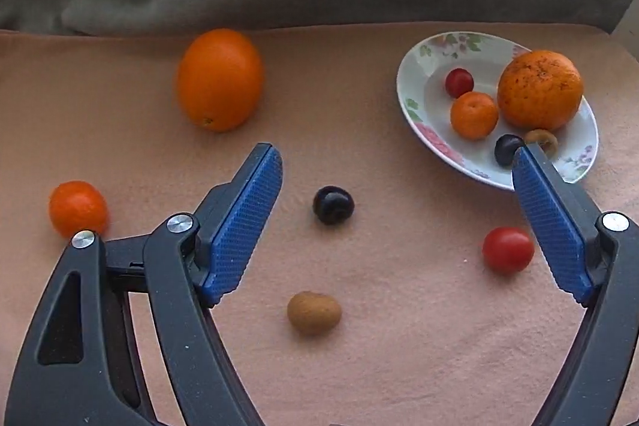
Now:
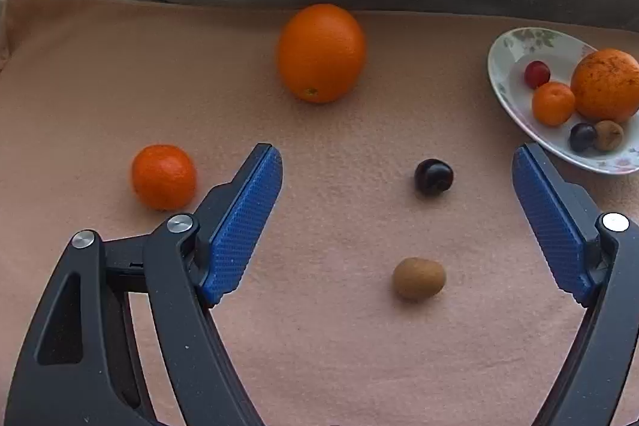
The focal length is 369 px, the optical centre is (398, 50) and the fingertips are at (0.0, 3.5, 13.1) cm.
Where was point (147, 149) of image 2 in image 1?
[60, 187]
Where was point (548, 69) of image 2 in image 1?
[471, 77]
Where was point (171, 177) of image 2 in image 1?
[79, 213]
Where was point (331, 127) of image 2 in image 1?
[232, 155]
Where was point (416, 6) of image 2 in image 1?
[325, 20]
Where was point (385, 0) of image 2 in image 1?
[289, 17]
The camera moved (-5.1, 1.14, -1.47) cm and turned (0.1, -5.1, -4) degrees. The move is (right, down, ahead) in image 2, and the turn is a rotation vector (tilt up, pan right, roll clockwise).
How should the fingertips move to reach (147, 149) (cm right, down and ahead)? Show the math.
Match in image 1: (60, 187)
Lens distortion: too large to triangulate
Depth ~ 16.9 cm
Right of the camera ~ -14.3 cm
Down from the camera ~ 5.6 cm
From the fingertips = (right, down, depth) - fingertips = (-14.3, 5.6, 16.9) - (0.0, 3.5, 13.1) = (-14.3, 2.1, 3.8) cm
Between the fingers? no
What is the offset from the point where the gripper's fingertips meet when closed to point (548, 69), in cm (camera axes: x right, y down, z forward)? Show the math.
Match in image 1: (471, 77)
Lens distortion: too large to triangulate
Depth ~ 34.6 cm
Right of the camera ~ 15.0 cm
Down from the camera ~ 1.9 cm
From the fingertips = (right, down, depth) - fingertips = (15.0, 1.9, 34.6) - (0.0, 3.5, 13.1) = (15.0, -1.6, 21.5) cm
Between the fingers? no
